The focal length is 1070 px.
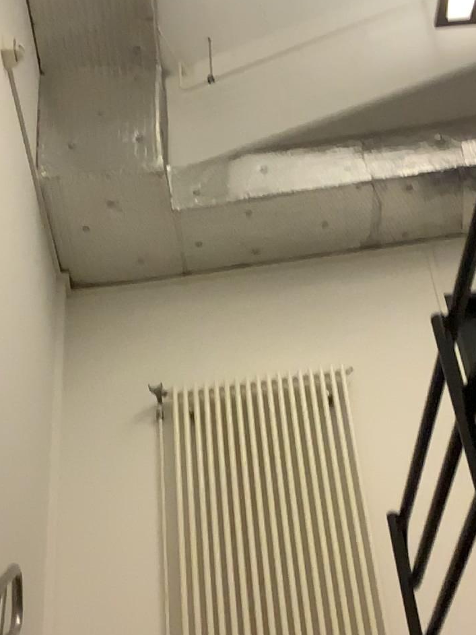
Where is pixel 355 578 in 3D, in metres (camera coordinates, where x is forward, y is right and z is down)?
(4.02, 0.44, 0.97)

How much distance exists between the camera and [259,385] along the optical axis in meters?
4.62

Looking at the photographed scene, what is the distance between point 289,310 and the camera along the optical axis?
4.87m

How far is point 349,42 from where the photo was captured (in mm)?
4891

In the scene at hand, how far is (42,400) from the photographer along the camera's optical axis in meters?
4.72

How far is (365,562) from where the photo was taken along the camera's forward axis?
4.05 metres

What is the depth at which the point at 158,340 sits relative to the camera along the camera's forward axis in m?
4.87

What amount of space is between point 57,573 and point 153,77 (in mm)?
2224

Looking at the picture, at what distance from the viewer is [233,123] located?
491cm

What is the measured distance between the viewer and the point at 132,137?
4.65 meters

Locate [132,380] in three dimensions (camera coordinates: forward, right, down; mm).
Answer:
(4764, -469, 282)

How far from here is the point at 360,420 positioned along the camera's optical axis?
14.6 feet

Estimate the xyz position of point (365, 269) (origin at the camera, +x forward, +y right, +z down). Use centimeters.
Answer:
(498, 59, -22)
